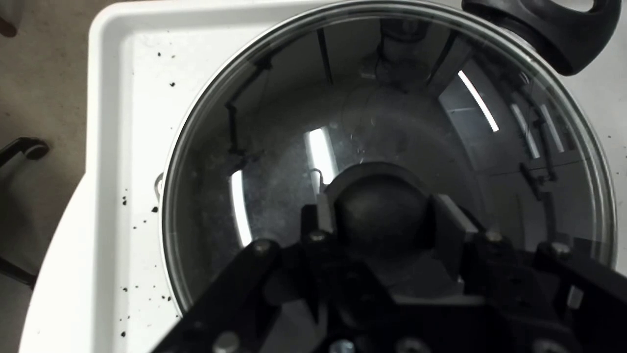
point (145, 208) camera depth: 33.0cm
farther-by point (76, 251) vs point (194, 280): 13.2cm
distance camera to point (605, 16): 20.3cm
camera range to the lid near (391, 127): 20.5cm
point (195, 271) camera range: 20.9cm
